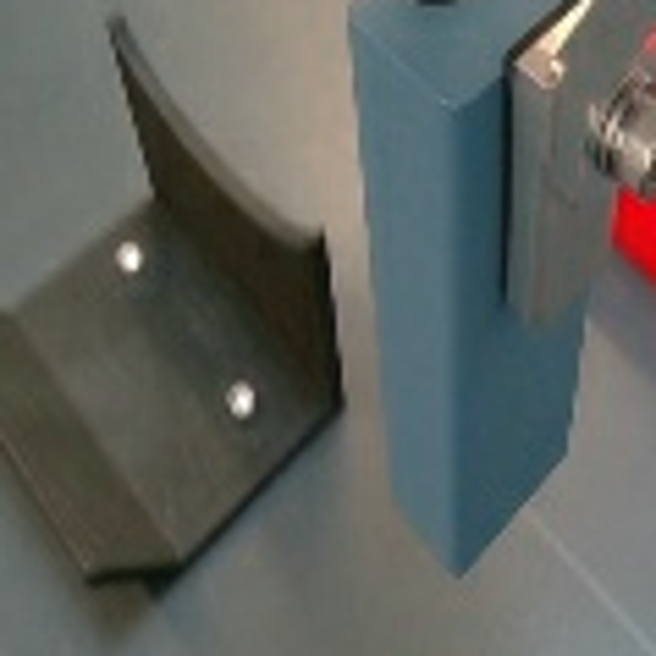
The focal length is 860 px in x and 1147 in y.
Please report the distance between the lens and the spot at [653, 212].
(A) 9.1 cm
(B) 64.7 cm
(C) 17.4 cm
(D) 33.6 cm
(D) 33.6 cm

Is the distance from the camera to the spot at [609, 322] greater than the distance to the spot at [493, 311]?
(A) No
(B) Yes
(B) Yes

What is the depth value of the spot at [498, 653]?
(A) 28.6 cm
(B) 60.5 cm
(A) 28.6 cm

does the spot at [570, 261] sit closer to the lens than the spot at [74, 416] does
(A) No
(B) Yes
(B) Yes

